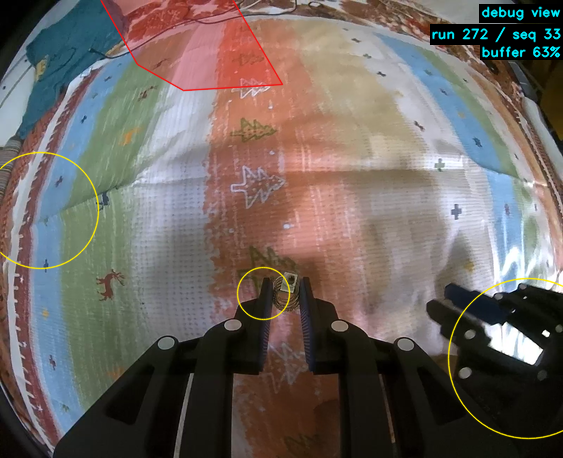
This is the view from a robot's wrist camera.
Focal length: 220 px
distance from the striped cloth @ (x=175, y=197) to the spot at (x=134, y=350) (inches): 5.1
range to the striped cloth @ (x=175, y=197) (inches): 6.1
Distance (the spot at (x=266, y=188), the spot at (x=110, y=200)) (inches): 5.8
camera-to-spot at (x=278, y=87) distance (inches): 8.1
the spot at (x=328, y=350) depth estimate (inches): 2.6
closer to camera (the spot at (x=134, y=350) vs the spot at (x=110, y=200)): spot at (x=134, y=350)
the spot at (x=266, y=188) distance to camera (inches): 6.6
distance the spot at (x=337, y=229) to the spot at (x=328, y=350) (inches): 4.3
